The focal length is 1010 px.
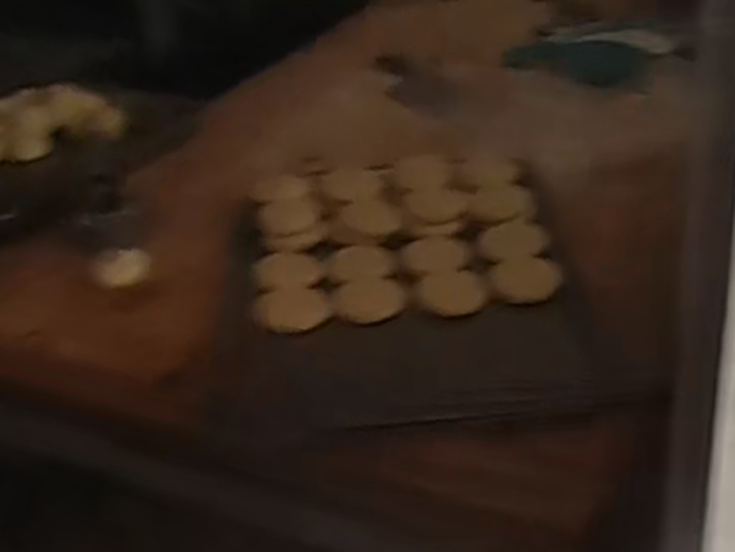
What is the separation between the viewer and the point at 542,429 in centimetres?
74.4

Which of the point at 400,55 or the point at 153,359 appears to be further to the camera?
the point at 400,55

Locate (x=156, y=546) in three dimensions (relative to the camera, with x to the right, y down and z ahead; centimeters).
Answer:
(-29.9, 38.4, 145.5)

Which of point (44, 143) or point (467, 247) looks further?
point (44, 143)

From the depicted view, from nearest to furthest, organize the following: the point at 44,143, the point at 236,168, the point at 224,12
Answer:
the point at 236,168 → the point at 44,143 → the point at 224,12

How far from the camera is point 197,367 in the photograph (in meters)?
0.93

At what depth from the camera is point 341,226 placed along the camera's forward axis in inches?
43.31

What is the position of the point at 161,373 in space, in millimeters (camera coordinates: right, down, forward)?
(-184, 87, 914)

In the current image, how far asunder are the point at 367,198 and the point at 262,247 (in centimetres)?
13.5

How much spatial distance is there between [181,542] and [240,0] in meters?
1.27

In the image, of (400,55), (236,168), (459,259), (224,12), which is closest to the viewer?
(459,259)

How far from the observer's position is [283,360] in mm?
945

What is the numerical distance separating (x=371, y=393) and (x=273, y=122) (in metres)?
0.63

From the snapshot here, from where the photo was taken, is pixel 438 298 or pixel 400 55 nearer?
pixel 438 298

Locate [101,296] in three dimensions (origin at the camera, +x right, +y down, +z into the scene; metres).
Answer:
(-0.264, 0.021, 1.020)

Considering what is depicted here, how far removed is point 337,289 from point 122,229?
30.9 centimetres

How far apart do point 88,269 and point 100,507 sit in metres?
0.48

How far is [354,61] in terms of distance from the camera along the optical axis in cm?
167.0

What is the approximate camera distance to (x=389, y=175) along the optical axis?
117.3cm

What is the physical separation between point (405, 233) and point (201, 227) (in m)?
0.25

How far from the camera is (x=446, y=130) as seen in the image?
139.7 cm

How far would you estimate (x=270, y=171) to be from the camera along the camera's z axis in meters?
1.30

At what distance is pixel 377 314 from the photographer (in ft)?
3.23
